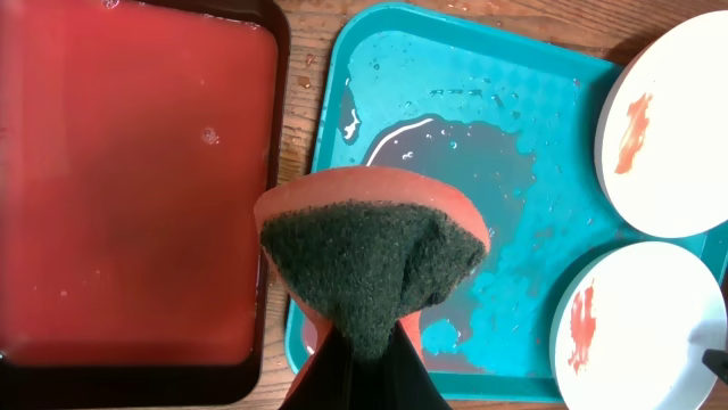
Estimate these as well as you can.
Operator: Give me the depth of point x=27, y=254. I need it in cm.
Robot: 24.7
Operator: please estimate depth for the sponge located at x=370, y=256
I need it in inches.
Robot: 3.0
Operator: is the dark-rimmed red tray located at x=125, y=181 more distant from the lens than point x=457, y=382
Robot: No
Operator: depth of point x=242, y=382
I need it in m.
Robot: 0.270
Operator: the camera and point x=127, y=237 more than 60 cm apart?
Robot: No
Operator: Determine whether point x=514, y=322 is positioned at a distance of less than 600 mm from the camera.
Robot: Yes
